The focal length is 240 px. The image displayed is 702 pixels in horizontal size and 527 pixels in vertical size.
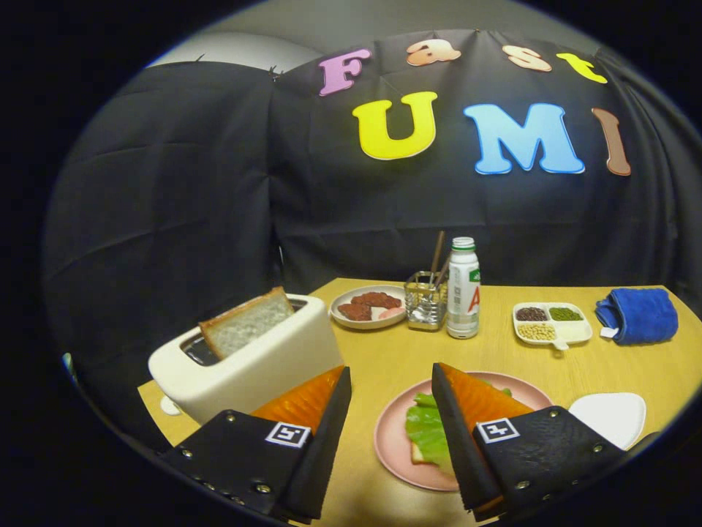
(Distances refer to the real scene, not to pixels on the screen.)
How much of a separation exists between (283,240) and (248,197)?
288 millimetres

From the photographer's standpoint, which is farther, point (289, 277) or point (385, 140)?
point (289, 277)

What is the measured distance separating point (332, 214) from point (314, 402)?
35.08 inches

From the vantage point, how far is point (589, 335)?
24.5cm

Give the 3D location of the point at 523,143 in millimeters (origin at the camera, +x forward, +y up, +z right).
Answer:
(514, 450, 515)

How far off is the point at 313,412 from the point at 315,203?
3.150ft

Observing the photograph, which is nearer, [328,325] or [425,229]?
[328,325]

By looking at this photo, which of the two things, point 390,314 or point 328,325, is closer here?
point 328,325

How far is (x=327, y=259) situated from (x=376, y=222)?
0.926 feet

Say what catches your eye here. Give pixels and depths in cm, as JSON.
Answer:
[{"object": "cream toaster", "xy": [246, 366], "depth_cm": 17.3}, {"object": "pink plate", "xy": [393, 446], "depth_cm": 18.7}, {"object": "table", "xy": [386, 352], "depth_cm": 41.4}]

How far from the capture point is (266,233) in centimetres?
109.5

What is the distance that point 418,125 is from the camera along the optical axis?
0.69m

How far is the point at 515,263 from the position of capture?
619 mm

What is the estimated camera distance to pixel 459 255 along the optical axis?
369 millimetres

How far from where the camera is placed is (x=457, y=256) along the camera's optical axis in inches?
14.62

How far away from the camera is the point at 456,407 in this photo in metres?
0.08

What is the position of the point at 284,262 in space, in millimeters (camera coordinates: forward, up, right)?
(1139, 8, -324)

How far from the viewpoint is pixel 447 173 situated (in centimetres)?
67.7
